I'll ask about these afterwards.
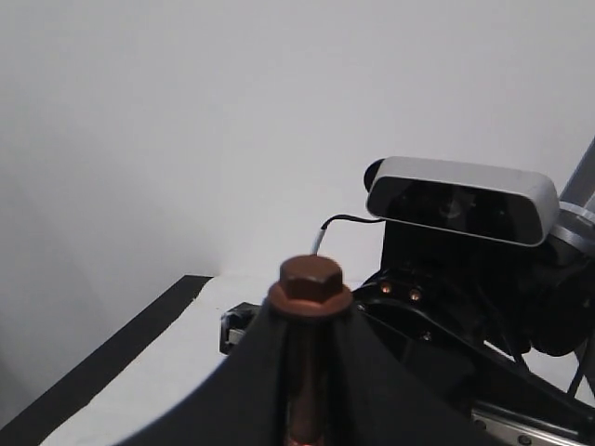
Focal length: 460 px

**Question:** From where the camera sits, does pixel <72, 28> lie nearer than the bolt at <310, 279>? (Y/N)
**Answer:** N

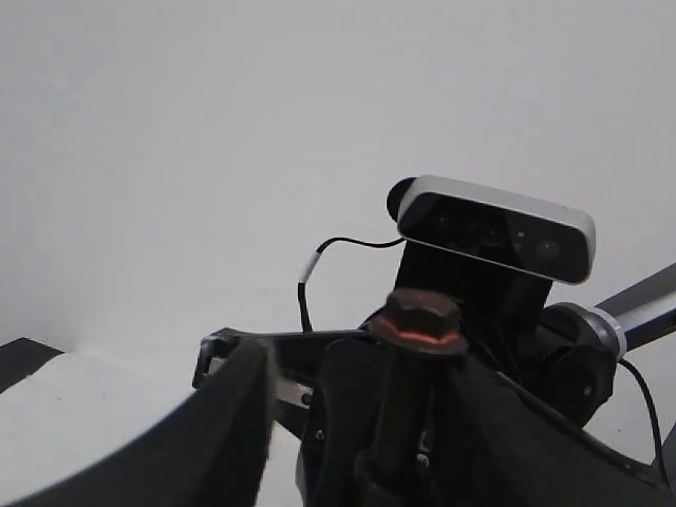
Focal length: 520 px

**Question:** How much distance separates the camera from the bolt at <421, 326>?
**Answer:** Approx. 98 millimetres

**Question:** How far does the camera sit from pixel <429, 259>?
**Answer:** Approx. 220 millimetres

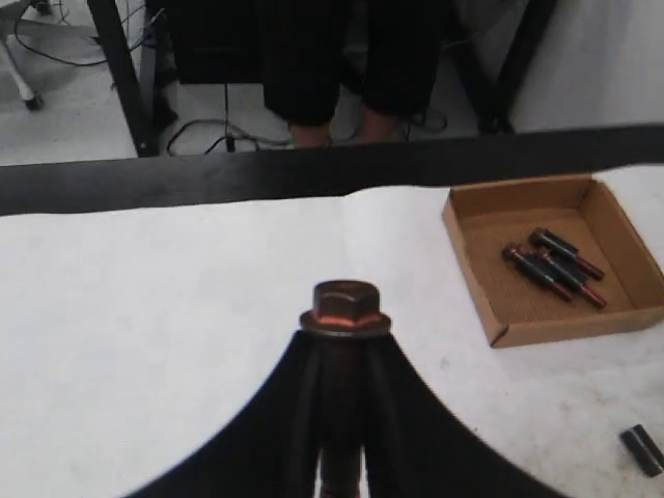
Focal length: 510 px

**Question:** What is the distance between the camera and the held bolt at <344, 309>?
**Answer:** Approx. 107 millimetres

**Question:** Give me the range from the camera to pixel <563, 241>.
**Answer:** Approx. 492 millimetres

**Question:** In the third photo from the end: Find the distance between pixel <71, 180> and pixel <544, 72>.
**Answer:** Approx. 810 millimetres

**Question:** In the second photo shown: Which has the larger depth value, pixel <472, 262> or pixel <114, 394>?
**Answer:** Pixel <114, 394>

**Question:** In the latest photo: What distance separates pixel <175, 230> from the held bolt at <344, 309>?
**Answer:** Approx. 412 millimetres

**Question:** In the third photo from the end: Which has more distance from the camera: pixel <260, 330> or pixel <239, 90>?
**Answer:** Pixel <239, 90>

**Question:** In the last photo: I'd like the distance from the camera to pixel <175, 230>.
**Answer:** Approx. 490 millimetres

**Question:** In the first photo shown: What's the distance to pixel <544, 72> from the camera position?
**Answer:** Approx. 612 millimetres

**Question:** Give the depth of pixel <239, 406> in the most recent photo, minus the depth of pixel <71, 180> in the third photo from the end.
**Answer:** -487 millimetres

